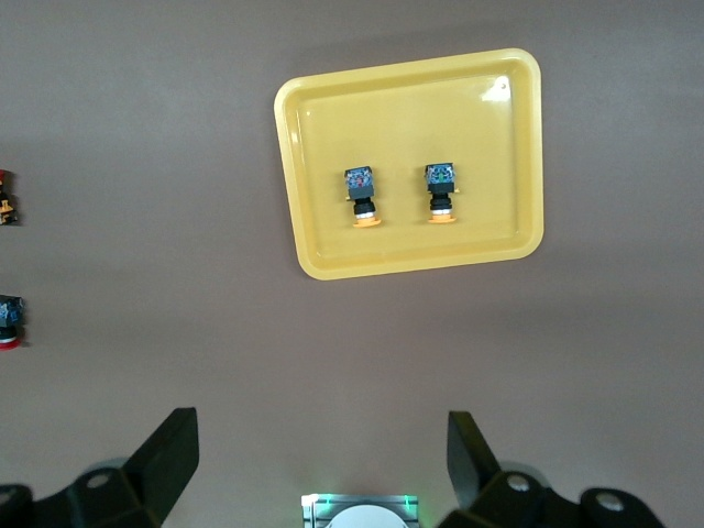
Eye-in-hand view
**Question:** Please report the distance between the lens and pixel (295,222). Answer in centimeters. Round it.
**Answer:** 57 cm

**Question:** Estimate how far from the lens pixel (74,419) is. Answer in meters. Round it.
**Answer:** 0.69 m

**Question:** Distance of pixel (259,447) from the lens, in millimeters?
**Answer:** 688 mm

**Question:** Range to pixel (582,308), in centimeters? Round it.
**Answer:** 61 cm

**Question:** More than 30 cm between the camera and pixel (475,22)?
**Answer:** Yep

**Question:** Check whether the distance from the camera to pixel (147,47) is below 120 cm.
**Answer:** Yep

